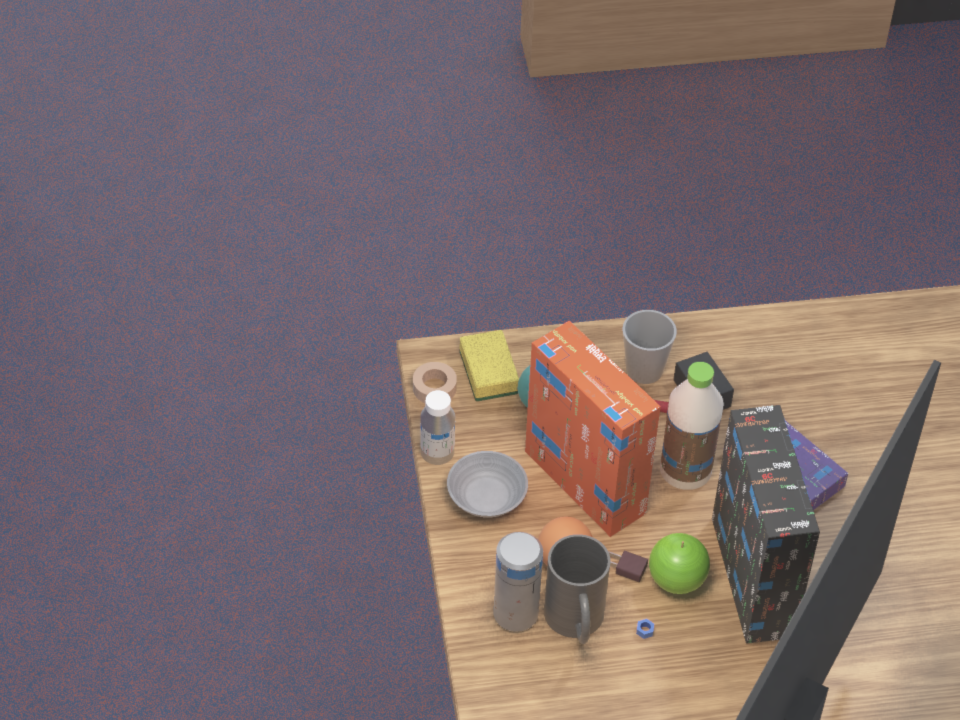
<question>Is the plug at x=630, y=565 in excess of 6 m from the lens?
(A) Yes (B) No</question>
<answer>B</answer>
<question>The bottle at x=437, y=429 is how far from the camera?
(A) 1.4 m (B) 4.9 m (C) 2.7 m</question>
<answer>C</answer>
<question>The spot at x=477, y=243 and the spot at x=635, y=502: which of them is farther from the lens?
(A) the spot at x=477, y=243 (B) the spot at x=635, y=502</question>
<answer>A</answer>
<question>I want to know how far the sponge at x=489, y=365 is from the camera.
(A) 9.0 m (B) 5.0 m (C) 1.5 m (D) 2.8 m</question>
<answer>D</answer>
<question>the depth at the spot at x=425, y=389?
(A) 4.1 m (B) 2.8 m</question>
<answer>B</answer>
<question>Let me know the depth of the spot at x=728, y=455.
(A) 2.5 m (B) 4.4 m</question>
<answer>A</answer>
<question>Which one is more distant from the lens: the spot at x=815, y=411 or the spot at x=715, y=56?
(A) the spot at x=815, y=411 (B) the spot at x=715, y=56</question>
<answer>B</answer>
